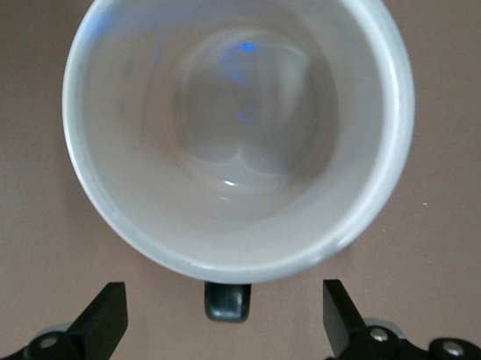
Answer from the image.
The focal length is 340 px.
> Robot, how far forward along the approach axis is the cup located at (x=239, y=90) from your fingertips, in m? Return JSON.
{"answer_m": 0.021}
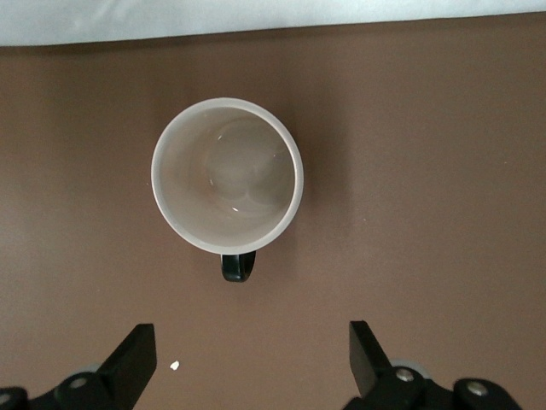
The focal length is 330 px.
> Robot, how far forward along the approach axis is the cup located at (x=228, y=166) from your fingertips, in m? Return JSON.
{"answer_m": 0.133}
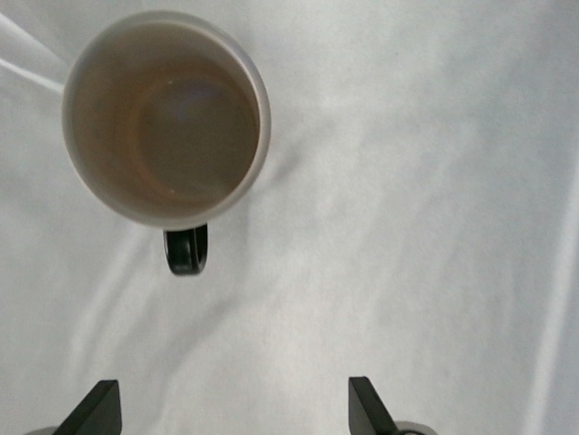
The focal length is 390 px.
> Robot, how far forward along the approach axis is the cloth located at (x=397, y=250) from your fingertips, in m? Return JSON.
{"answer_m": 0.112}
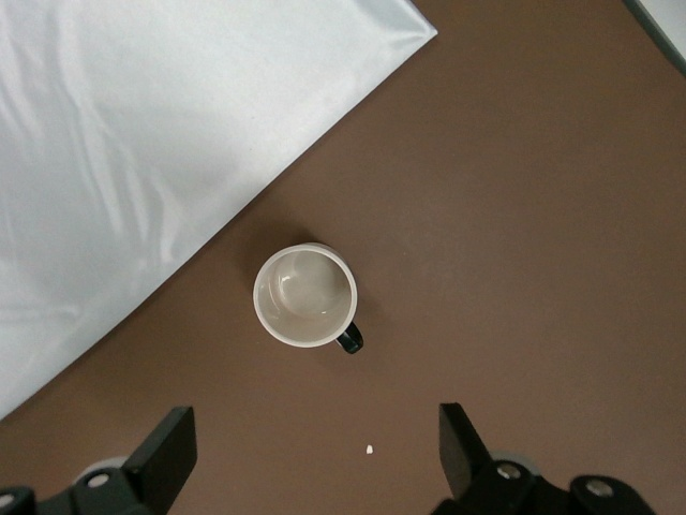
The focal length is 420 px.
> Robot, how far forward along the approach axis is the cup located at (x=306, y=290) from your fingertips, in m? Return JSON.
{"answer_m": 0.301}
